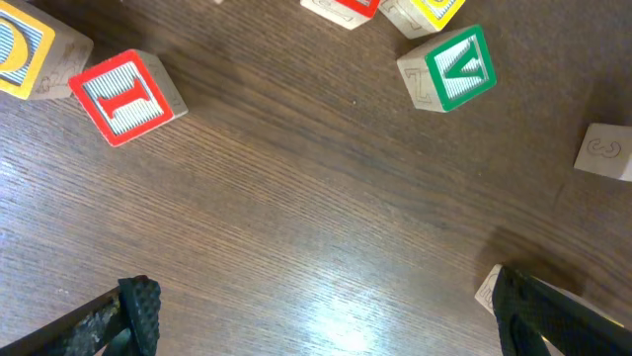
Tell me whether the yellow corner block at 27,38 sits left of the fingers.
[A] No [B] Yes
B
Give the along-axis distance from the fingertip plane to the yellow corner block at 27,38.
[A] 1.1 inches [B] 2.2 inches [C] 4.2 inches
B
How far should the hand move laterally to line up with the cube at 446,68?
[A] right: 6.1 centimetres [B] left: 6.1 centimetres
A
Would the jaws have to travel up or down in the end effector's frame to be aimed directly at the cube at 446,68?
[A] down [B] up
B
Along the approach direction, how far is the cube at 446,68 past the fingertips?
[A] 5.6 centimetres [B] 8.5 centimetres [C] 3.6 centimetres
B
